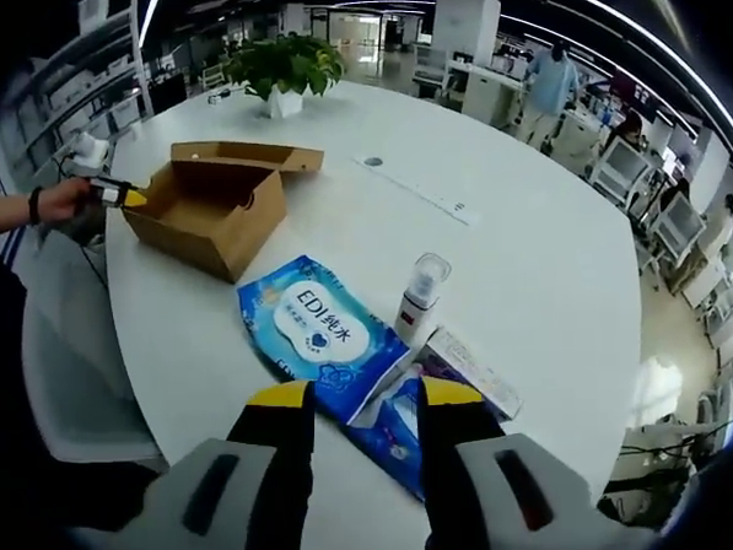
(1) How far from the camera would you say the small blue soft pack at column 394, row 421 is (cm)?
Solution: It's about 19.2 cm away.
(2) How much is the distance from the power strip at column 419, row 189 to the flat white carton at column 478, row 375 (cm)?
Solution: About 36.2 cm.
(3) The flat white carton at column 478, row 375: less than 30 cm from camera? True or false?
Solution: True
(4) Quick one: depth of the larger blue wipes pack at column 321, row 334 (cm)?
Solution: I'd estimate 24.9 cm.
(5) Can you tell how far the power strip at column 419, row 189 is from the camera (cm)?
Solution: Roughly 46.8 cm from the viewpoint.
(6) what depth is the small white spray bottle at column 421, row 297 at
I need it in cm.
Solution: Looks like 22.0 cm.
